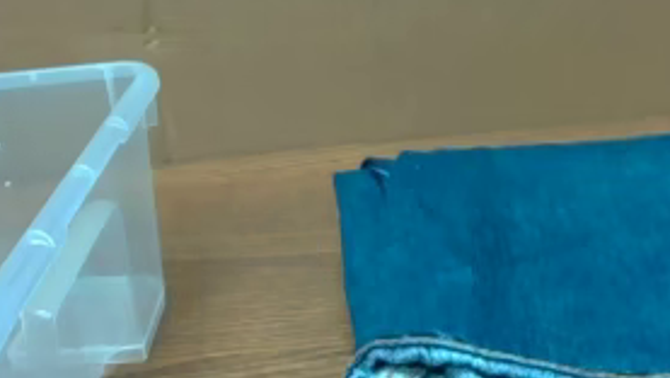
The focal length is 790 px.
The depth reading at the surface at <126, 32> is sixty centimetres.
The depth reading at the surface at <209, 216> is fifty-five centimetres.
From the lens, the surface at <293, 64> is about sixty-two centimetres away.
